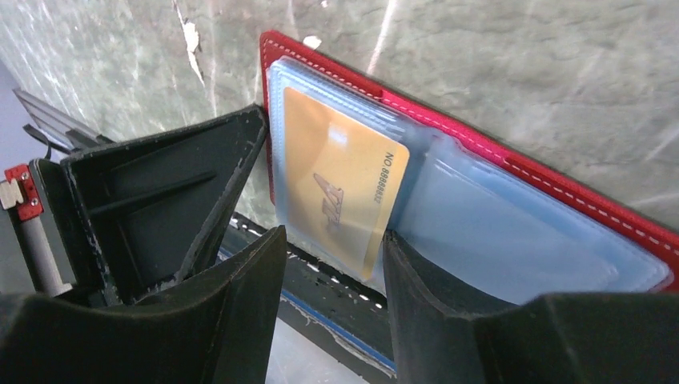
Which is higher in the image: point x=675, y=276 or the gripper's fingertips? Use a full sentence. The gripper's fingertips are higher in the image.
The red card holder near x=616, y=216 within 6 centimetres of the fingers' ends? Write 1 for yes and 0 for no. 0
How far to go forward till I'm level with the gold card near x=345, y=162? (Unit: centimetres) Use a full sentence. To be level with the gold card near x=345, y=162, the gripper must still advance 1.4 centimetres.
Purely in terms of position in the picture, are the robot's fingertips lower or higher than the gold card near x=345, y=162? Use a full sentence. The robot's fingertips are lower in the picture.
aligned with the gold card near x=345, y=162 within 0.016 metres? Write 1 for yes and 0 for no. 0
